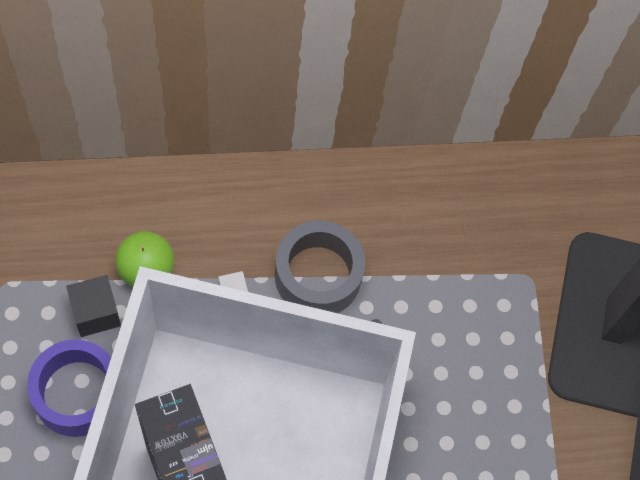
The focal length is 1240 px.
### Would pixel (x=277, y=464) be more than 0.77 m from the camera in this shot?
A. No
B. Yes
B.

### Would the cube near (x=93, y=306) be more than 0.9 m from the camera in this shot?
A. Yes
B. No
A.

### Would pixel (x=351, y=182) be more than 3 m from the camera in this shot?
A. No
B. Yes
A.

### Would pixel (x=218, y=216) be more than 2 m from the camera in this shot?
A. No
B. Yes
A.

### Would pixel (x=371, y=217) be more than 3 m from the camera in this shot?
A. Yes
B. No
B.

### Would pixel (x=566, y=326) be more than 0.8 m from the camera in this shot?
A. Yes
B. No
A.

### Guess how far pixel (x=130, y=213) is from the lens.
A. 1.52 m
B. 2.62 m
A.

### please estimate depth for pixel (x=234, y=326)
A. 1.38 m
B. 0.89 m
A.

